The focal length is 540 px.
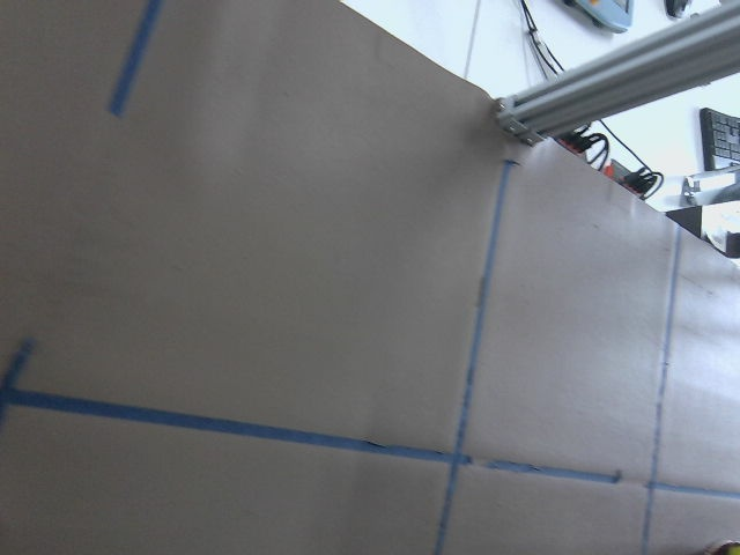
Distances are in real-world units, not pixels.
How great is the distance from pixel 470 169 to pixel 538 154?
0.114 m

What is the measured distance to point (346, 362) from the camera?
46.0cm

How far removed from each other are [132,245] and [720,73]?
18.65 inches

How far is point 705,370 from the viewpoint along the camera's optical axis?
0.761m

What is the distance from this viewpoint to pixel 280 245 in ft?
1.452

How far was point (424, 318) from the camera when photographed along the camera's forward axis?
20.09 inches

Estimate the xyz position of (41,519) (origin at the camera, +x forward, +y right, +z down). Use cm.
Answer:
(33.2, -20.4, 14.9)

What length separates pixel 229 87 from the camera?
0.438 m

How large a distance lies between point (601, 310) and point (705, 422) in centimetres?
26.2

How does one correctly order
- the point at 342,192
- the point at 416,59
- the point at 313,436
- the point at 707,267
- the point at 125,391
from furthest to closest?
the point at 707,267, the point at 416,59, the point at 342,192, the point at 313,436, the point at 125,391

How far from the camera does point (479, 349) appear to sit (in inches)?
21.30

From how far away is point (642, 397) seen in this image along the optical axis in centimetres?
67.5

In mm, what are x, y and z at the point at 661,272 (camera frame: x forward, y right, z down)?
(731, 397, -11)

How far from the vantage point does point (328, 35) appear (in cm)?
49.5

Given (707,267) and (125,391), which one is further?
(707,267)

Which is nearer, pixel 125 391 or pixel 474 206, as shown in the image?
pixel 125 391

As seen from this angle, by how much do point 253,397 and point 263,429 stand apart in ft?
0.085

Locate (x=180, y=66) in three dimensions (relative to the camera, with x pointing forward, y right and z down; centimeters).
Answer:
(41.9, -14.8, -16.7)

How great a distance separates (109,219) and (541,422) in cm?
45.9

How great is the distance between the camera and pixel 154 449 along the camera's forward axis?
1.221ft

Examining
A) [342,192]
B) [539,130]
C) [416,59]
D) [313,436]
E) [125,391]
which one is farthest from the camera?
[539,130]

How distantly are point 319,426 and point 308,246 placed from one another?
149mm

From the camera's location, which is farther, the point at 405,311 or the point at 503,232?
the point at 503,232
